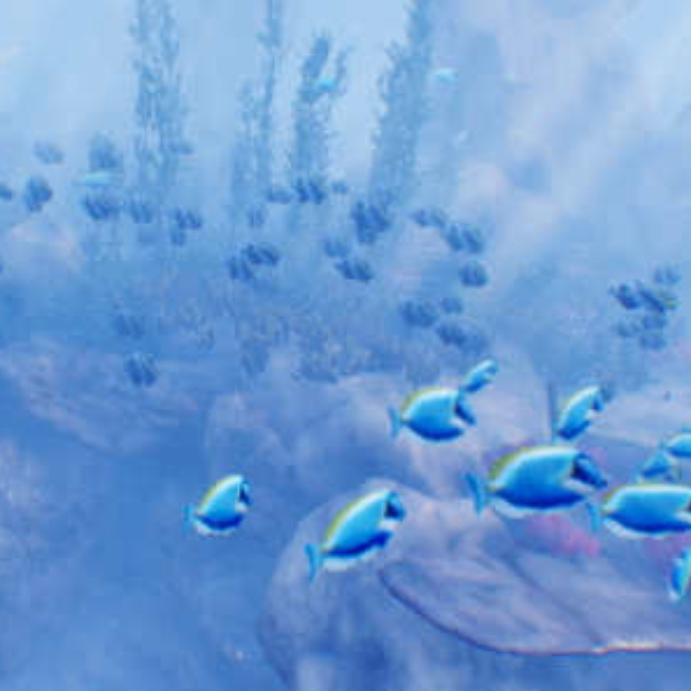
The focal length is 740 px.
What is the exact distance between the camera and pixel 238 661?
13.1m

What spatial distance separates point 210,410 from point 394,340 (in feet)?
12.7

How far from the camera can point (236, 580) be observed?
13498 mm

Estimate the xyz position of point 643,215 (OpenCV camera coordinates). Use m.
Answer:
(8.53, -4.01, 23.52)

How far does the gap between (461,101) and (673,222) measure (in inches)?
279

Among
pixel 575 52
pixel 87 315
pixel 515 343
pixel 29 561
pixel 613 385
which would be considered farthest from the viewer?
pixel 575 52

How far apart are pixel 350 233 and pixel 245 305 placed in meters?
4.47

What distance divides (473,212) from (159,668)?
50.0 ft

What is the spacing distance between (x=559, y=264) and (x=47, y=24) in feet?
209

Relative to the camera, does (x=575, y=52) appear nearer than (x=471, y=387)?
No

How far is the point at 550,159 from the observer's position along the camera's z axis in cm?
2550

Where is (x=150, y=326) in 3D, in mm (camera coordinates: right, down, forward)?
(-4280, -435, 15705)

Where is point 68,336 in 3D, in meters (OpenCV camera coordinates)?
(-6.08, -0.22, 15.57)

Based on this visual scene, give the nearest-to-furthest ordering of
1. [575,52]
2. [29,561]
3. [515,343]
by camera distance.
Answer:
[29,561]
[515,343]
[575,52]

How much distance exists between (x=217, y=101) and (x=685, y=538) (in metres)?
33.9

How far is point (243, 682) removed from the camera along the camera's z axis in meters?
13.2

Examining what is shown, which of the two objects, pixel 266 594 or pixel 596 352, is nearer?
pixel 266 594

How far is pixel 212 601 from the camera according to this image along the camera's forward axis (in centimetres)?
1356

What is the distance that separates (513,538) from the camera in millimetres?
11295

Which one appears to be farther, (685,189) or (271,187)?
(685,189)

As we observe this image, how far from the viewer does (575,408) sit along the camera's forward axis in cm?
631

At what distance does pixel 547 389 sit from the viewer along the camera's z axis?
14.1m

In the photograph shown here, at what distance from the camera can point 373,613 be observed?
31.9 feet
